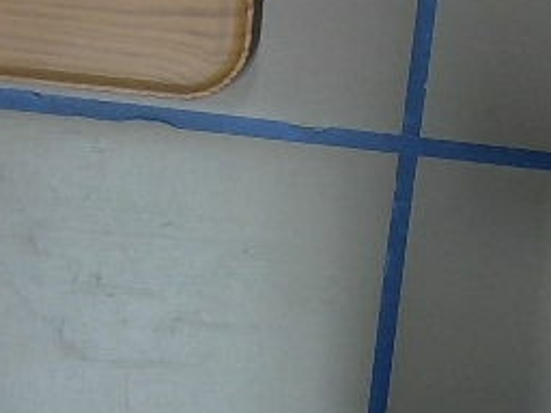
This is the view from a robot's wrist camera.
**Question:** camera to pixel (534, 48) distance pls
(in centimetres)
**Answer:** Approx. 51.0 centimeters.

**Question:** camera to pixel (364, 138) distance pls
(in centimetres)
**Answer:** Approx. 51.9 centimeters.

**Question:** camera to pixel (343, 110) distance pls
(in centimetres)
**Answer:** Approx. 51.8 centimeters.

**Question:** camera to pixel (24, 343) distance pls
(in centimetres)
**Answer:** Approx. 53.7 centimeters.

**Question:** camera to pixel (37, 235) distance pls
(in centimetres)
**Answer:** Approx. 53.0 centimeters.

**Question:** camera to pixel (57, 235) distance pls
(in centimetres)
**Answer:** Approx. 53.0 centimeters.

